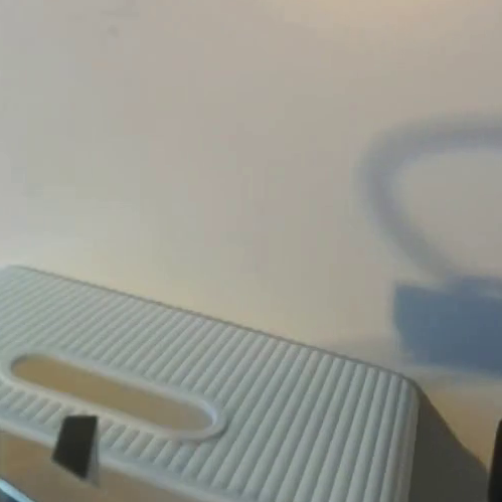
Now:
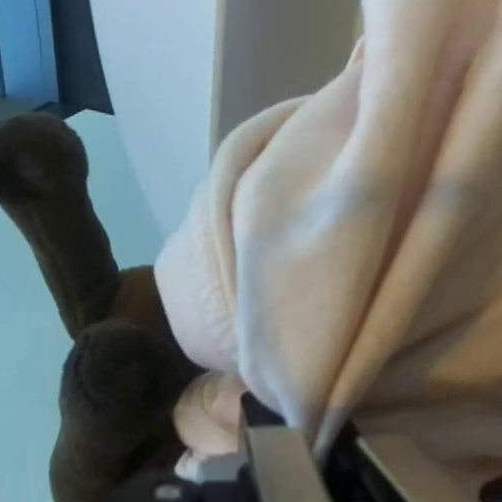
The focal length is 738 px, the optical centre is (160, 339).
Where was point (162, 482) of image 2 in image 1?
on the gripper
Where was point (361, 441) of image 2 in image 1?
on the gripper
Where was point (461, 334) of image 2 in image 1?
out of view
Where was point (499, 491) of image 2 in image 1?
on the gripper
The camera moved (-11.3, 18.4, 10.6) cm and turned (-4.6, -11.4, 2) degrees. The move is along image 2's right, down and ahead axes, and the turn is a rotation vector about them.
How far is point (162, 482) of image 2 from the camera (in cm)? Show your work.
Match in image 1: it moves with the camera, so can't triangulate
Depth ≈ 11.7 cm
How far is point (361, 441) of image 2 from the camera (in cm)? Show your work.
Match in image 1: it moves with the camera, so can't triangulate
Depth ≈ 13.9 cm
